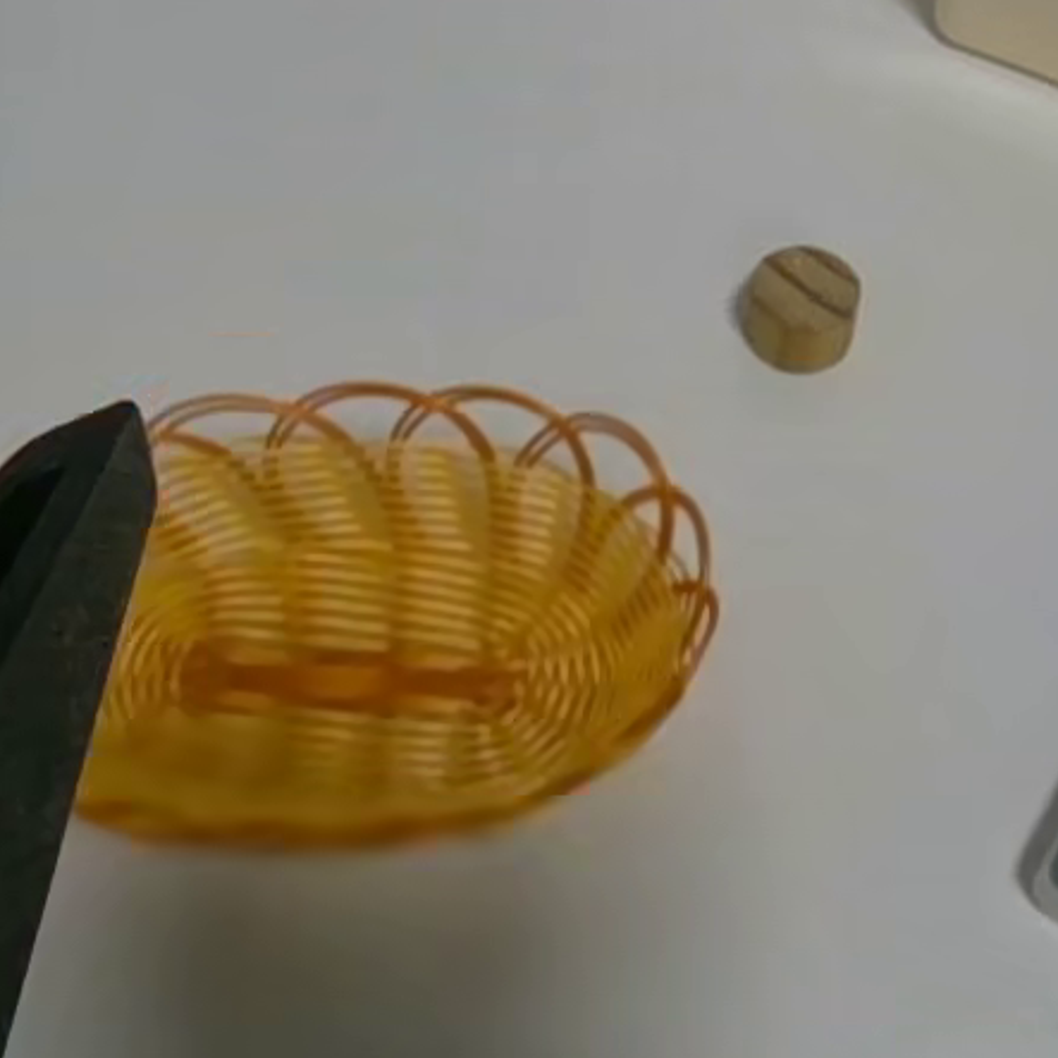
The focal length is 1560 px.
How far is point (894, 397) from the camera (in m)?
0.45
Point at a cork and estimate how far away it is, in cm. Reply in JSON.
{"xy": [796, 302], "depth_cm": 44.2}
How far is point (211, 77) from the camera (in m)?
0.53
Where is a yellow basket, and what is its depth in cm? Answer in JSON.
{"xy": [426, 619], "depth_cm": 39.9}
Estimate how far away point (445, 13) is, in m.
0.54
